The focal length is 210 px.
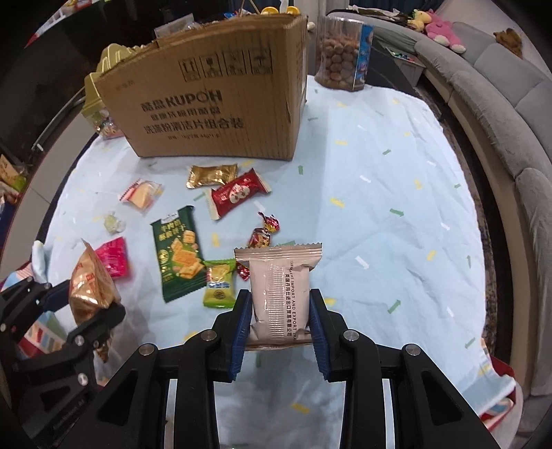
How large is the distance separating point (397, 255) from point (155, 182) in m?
0.286

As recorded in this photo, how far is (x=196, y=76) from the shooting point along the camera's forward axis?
0.445ft

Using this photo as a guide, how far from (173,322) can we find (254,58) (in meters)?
0.232

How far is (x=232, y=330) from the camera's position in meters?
0.077

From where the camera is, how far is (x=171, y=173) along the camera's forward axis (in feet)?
0.784

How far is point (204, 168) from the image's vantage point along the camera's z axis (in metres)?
0.228

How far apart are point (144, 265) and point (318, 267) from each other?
0.176 m

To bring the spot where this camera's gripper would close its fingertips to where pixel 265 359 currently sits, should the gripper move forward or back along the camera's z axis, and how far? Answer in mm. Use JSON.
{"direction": "forward", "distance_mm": 22}

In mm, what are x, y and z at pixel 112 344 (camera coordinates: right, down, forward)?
(-180, 116, 154)

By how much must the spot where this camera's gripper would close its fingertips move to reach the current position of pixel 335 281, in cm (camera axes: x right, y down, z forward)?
(4.6, 0.1, 4.5)

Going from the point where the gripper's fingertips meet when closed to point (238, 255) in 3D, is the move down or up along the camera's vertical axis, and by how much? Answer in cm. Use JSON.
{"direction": "up", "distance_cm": 2.6}

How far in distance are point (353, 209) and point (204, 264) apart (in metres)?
0.151

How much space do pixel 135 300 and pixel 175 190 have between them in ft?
0.437

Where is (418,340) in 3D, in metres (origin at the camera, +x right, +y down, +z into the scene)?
(0.124, 0.092, 0.144)

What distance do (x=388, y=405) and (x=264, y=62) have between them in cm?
30.0

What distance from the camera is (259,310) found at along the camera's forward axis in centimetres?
10.4

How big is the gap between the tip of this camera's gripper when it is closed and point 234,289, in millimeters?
60

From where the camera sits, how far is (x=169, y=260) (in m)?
0.181

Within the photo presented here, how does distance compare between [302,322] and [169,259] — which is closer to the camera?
[302,322]

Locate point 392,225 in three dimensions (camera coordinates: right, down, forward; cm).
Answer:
(11.3, -1.2, 19.1)

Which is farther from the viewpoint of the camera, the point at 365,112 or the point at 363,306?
the point at 365,112

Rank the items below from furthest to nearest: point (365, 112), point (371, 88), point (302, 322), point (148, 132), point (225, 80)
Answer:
point (371, 88) → point (365, 112) → point (148, 132) → point (225, 80) → point (302, 322)

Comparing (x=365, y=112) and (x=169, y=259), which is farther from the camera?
(x=365, y=112)

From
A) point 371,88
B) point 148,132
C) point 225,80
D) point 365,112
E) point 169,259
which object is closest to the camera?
point 225,80

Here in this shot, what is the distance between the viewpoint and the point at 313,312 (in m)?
0.096

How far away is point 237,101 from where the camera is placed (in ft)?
0.529

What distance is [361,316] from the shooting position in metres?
0.160
